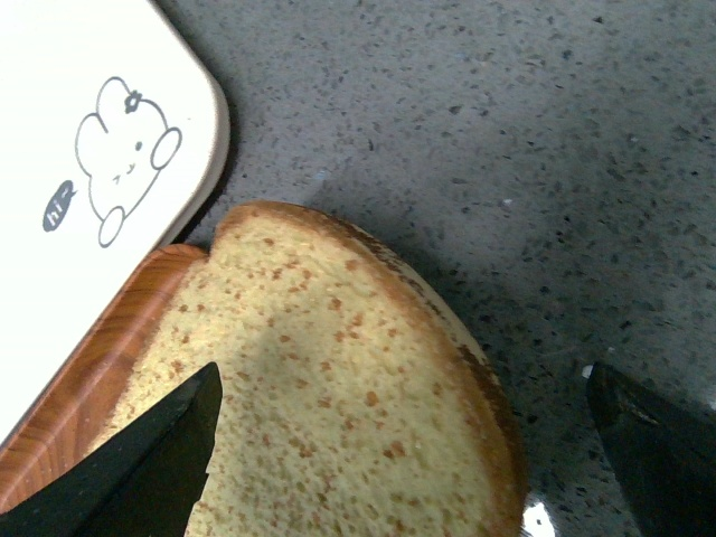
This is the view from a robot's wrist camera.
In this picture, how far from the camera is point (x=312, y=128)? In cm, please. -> Somewhere near 15.3 centimetres.
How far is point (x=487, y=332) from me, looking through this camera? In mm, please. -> 118 millimetres or so.
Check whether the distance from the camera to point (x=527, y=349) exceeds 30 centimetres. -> no
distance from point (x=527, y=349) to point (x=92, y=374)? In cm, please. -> I'd say 18.2 centimetres.
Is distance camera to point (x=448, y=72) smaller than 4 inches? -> no
